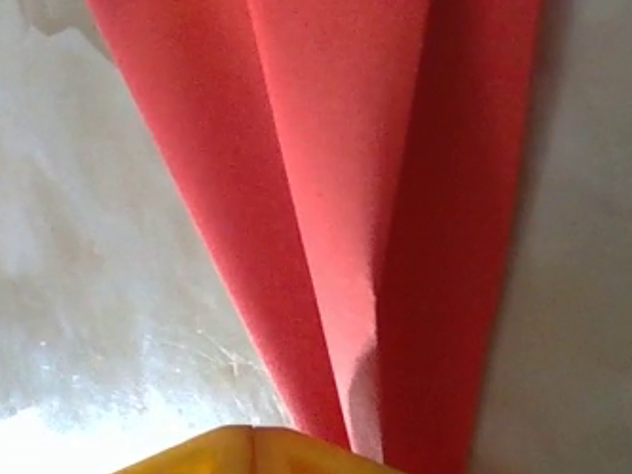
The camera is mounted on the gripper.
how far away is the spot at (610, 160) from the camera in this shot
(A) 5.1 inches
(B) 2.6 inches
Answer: B
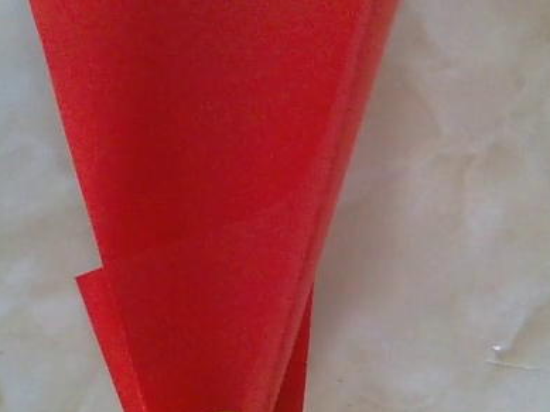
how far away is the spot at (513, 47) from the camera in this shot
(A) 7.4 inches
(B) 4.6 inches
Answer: B
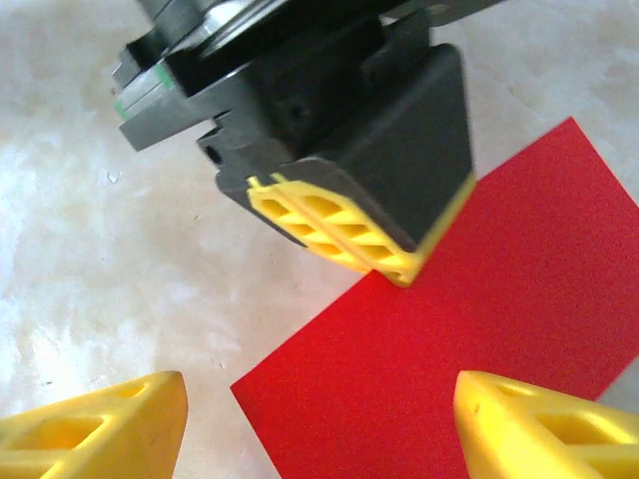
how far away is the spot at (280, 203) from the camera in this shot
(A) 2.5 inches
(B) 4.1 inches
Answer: B
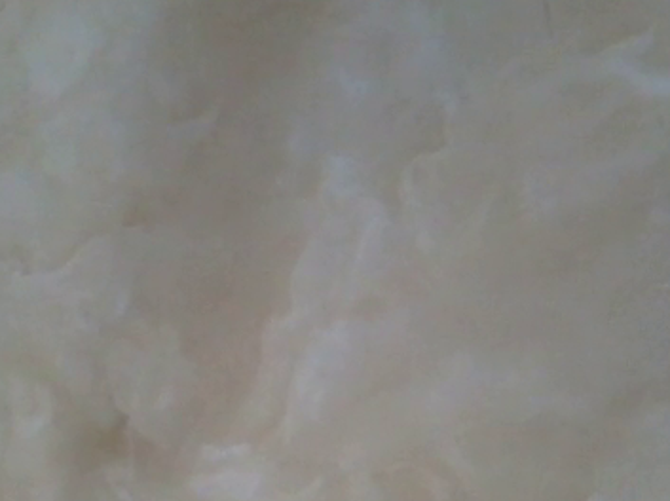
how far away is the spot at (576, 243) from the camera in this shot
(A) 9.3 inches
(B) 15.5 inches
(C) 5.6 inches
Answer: C
